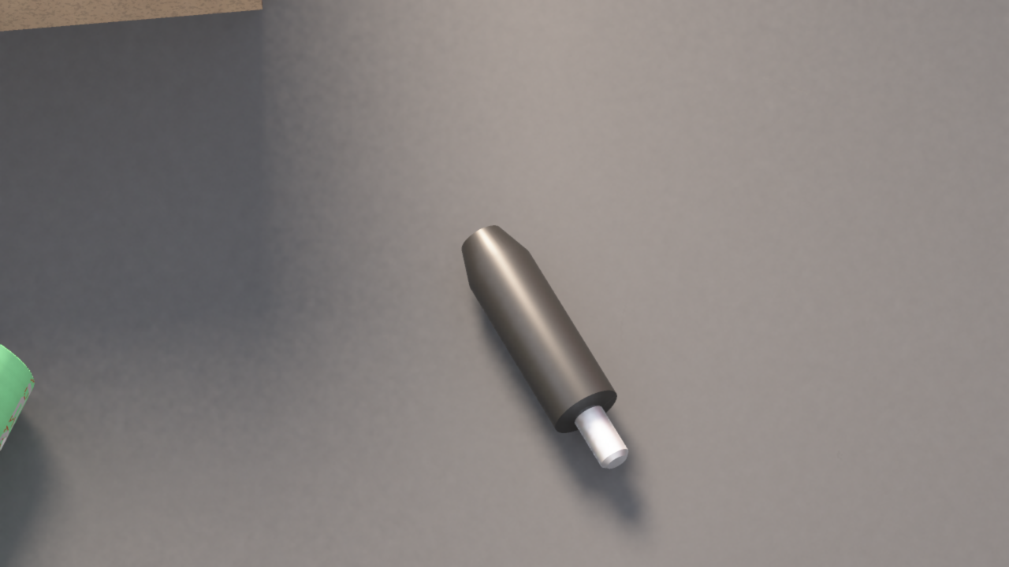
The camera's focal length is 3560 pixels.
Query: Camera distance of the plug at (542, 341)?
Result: about 62.3 cm
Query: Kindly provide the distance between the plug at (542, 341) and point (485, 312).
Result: about 1.5 cm
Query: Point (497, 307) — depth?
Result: about 62.8 cm
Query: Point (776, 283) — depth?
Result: about 64.0 cm
